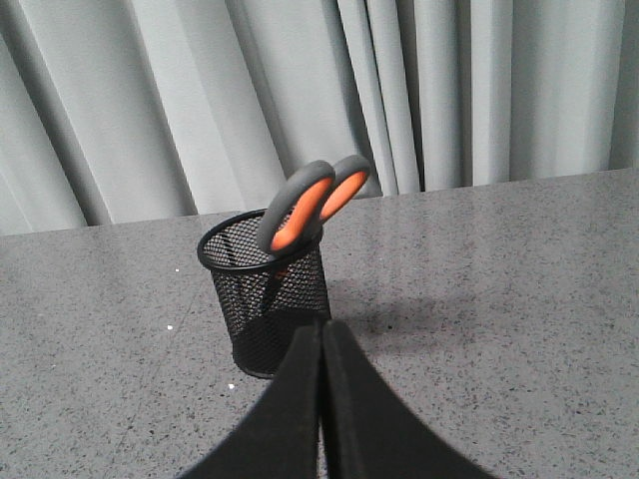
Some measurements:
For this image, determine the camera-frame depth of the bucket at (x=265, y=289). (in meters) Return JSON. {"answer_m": 0.315}
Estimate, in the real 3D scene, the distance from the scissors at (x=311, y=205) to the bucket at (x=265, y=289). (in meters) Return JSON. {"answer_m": 0.072}
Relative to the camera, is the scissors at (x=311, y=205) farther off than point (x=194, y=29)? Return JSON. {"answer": false}
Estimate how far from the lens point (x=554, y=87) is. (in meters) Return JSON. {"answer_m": 0.565}
